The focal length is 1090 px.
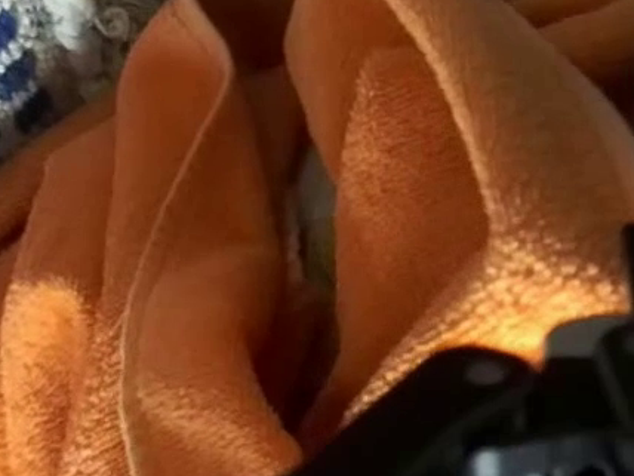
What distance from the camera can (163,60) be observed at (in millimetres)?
390

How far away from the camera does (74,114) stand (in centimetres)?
42.9

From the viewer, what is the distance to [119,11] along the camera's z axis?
430mm

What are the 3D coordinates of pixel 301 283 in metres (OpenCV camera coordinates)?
(-0.004, 0.014, 0.337)

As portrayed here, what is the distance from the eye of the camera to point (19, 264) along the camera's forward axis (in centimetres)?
37.3

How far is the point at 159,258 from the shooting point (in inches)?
13.31

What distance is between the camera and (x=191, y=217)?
0.354 meters

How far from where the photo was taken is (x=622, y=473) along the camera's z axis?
0.330 ft

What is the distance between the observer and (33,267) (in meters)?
0.367

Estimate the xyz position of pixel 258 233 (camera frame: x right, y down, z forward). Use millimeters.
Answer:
(-17, -2, 346)

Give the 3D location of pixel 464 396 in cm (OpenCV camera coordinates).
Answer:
(1.6, 1.7, 11.5)

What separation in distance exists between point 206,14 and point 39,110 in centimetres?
7.5

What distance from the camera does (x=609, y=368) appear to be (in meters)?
0.119
